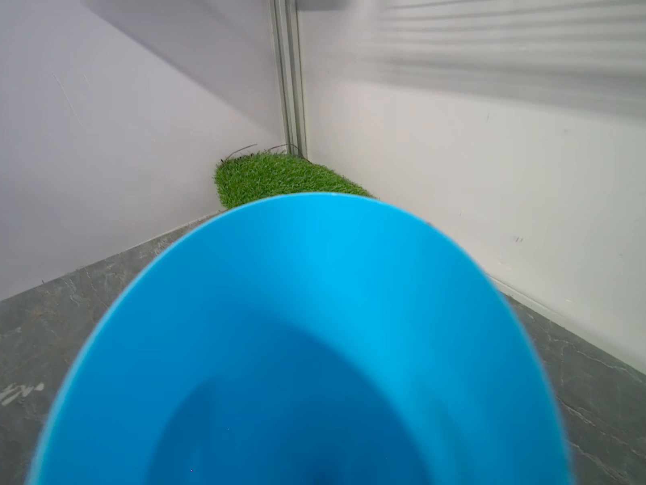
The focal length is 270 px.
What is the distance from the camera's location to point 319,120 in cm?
47.4

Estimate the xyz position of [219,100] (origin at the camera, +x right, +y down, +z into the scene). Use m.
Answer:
(-0.167, -0.211, 0.420)

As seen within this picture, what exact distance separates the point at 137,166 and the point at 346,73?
33.3 centimetres

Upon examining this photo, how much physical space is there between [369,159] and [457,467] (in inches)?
15.12

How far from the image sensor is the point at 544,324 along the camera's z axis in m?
0.262

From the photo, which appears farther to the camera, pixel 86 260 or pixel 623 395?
pixel 86 260

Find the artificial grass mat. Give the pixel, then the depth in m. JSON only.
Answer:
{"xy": [284, 176], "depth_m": 0.425}

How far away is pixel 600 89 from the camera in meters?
0.214

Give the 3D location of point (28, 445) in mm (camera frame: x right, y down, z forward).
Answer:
(-223, 142, 196)

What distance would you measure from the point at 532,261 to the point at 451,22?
0.776ft

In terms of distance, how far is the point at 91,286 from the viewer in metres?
0.321

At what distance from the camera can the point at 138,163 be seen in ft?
1.255

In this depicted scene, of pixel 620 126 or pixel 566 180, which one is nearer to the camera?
pixel 620 126

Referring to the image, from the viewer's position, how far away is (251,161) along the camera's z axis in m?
0.472

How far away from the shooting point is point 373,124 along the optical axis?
0.391 m

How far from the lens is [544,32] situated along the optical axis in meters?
0.225

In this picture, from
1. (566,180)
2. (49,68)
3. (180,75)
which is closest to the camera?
(566,180)

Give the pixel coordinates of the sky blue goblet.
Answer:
(295, 335)

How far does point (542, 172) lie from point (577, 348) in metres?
0.144
